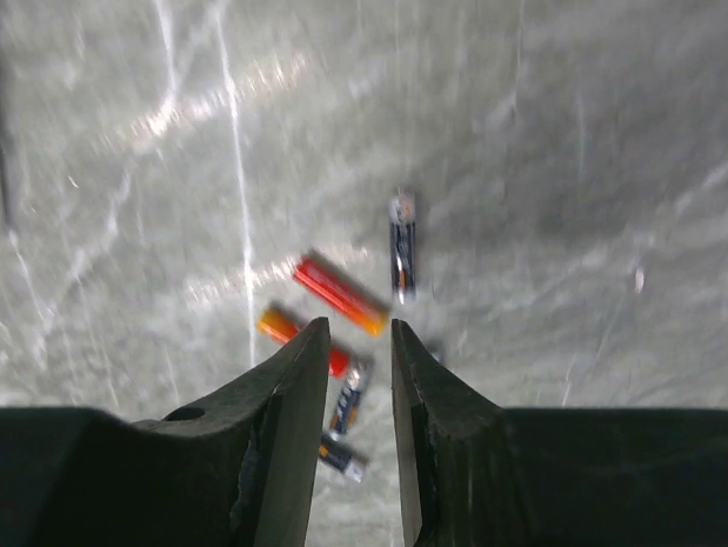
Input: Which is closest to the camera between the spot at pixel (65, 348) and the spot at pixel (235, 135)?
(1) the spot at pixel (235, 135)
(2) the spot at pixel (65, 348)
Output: 1
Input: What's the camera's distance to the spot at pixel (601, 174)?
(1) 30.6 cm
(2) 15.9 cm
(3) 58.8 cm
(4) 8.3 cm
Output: 2
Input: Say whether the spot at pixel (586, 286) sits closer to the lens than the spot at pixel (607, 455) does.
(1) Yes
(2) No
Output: 2
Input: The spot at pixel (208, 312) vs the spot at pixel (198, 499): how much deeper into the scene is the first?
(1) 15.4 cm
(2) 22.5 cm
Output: 1
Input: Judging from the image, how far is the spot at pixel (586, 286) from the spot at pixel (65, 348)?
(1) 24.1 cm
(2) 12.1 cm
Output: 1
